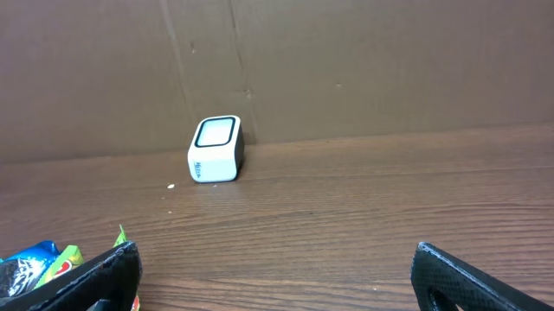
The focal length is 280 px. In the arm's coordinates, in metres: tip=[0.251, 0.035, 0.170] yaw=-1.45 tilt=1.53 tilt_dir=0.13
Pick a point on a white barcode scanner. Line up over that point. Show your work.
White barcode scanner: at (216, 150)
Where the gripper would land: below the image
Gap right in the image ~ -0.127 m
Gap up in the image ~ 0.380 m
Image right, in the arm's axes = (cos(yaw), sin(yaw)) = (cos(-1.45), sin(-1.45)) = (0.121, -0.993)
Image up, in the arm's axes = (-sin(yaw), cos(yaw)) = (0.993, 0.121)
Move = gap right * image right + gap up * image up = -0.127 * (0.121, -0.993) + 0.380 * (0.993, 0.121) = (0.362, 0.172) m
Goal = tip + move = (0.251, 0.035) + (0.362, 0.172) = (0.613, 0.207) m
Distance to move = sqrt(0.362**2 + 0.172**2) = 0.401 m
Lined up before moving (within 0.02 m)? 0.401 >= 0.02, so no
